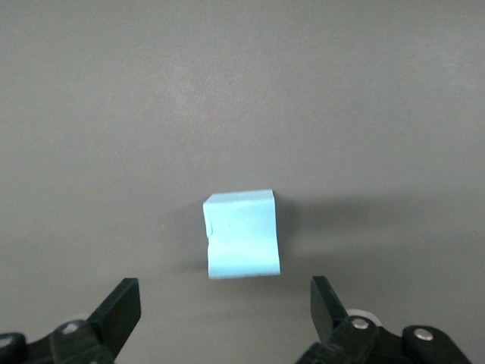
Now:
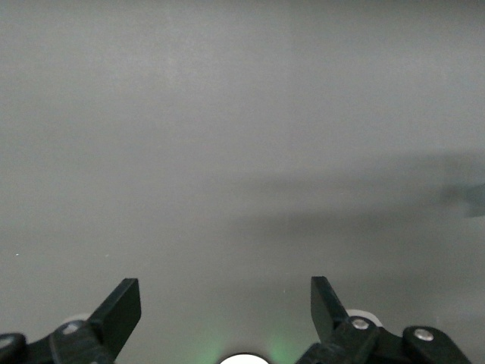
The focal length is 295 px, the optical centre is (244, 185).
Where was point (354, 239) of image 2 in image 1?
out of view
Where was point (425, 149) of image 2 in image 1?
out of view
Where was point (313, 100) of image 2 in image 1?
[454, 114]
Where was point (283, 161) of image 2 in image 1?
[400, 238]
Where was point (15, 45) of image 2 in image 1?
out of view
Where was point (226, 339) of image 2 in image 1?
out of view
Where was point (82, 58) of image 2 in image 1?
[16, 75]
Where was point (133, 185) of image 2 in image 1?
hidden
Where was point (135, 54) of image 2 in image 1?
[109, 59]
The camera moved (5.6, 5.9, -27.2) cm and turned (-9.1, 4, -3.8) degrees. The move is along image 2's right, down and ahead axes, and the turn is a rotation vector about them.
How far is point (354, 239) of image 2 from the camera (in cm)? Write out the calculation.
Same point in image 1: out of view, so can't triangulate
Depth by eye ≈ 61.4 cm
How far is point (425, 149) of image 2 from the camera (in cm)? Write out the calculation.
Same point in image 1: out of view, so can't triangulate
Depth by eye ≈ 57.2 cm
